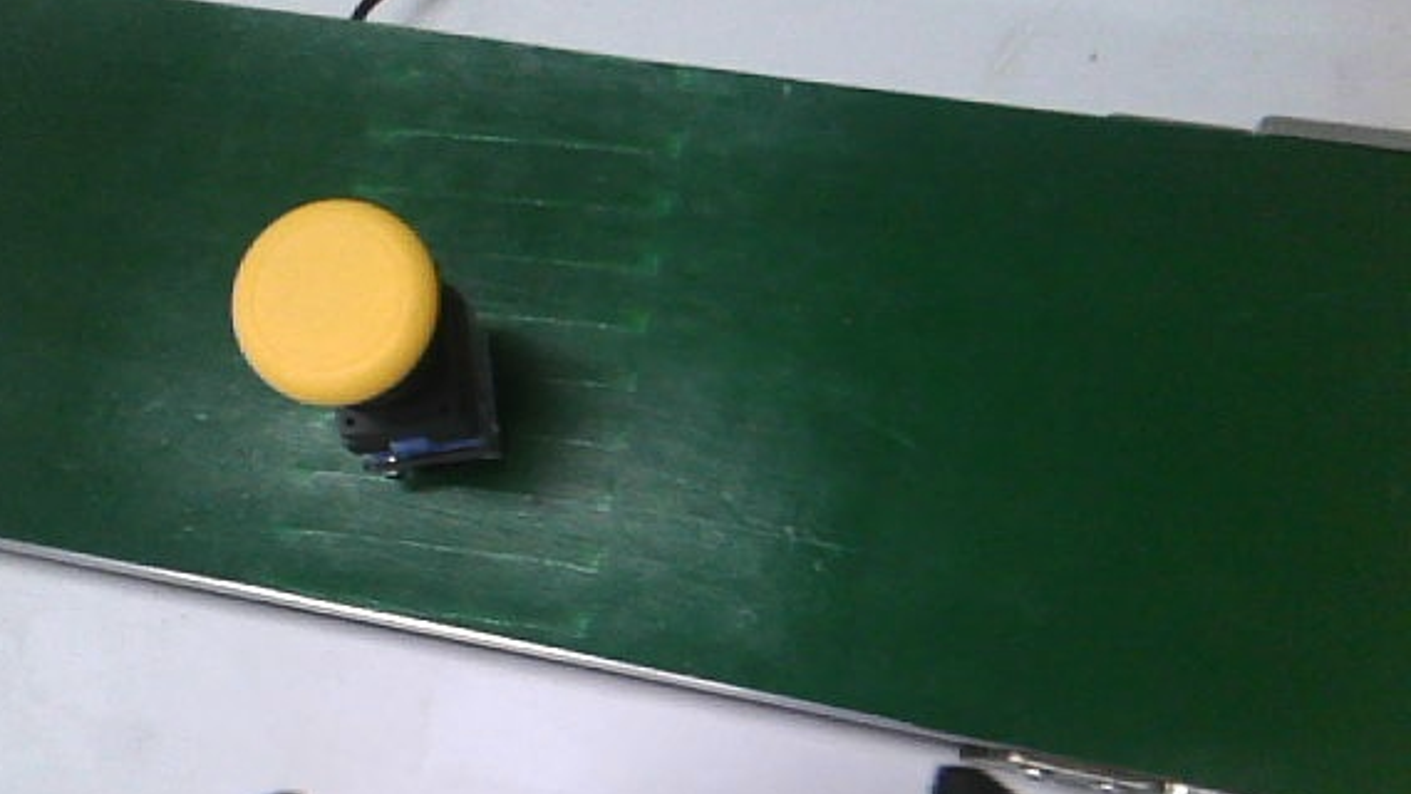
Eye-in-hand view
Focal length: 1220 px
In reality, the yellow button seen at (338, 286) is 4 cm wide.
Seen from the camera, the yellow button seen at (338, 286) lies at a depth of 22 cm.
